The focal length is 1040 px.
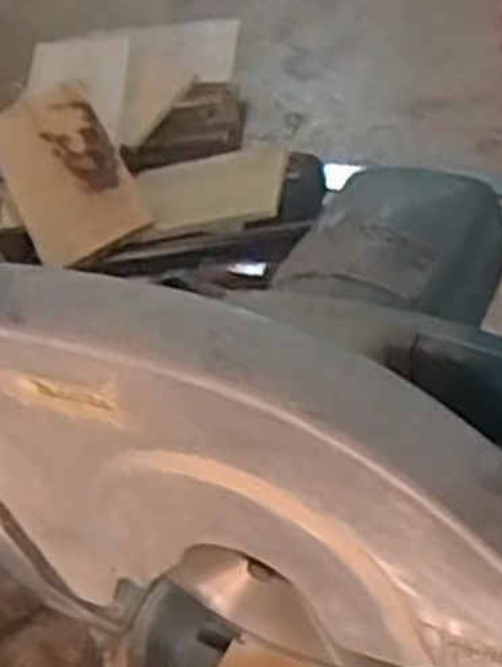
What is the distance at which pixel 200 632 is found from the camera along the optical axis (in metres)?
0.636

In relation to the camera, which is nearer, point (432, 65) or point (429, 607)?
point (429, 607)

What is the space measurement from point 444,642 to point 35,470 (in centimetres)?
21.9

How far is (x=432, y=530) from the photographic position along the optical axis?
0.393m

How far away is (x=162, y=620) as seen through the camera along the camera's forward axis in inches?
24.83

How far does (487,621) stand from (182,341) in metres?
0.171

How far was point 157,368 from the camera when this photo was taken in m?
0.411

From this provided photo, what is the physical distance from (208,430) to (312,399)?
54 millimetres

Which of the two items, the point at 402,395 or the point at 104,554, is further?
the point at 104,554

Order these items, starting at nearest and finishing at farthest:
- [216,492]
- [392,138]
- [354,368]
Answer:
[354,368] → [216,492] → [392,138]

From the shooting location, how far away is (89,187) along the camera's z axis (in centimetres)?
95.5

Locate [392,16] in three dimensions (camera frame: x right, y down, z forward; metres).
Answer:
(0.155, -0.342, 1.187)

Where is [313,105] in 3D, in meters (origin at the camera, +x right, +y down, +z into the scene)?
(0.064, -0.227, 1.089)

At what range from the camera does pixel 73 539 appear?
21.83 inches

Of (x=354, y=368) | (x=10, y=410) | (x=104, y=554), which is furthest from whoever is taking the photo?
(x=104, y=554)

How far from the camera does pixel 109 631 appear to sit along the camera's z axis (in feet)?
2.108

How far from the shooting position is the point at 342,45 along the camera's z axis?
1155 millimetres

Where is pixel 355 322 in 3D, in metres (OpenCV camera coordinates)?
(0.048, -0.005, 0.482)

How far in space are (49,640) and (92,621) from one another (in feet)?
0.219

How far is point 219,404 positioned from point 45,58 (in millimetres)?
759

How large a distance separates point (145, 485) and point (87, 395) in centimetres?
5.3

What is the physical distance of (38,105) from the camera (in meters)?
1.035

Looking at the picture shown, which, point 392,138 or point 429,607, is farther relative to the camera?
point 392,138
